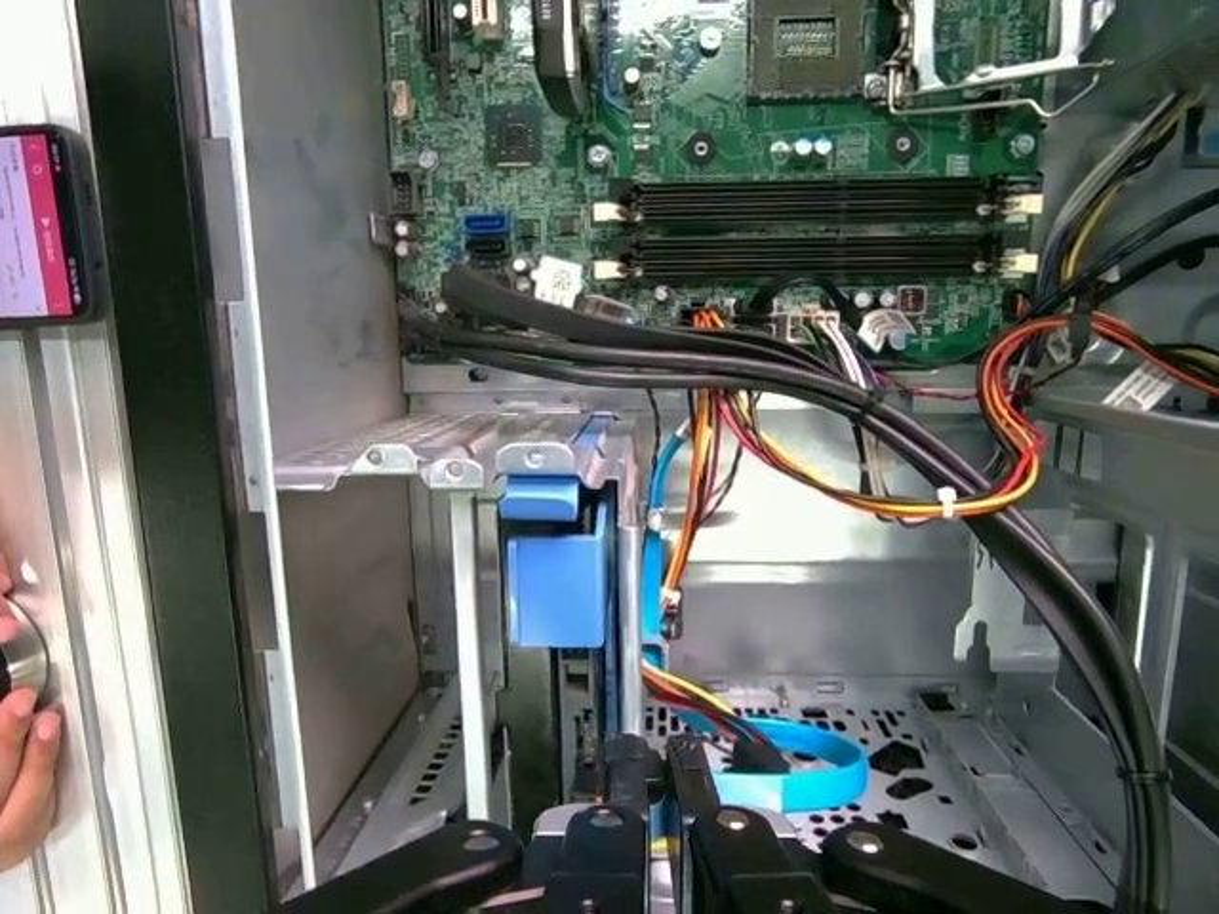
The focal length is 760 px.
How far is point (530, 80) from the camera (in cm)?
28.5
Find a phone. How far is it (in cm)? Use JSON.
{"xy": [52, 256], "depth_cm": 31.2}
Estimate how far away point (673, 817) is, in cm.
12.7
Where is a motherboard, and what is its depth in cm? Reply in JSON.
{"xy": [699, 151], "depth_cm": 28.5}
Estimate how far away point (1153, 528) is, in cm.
21.6
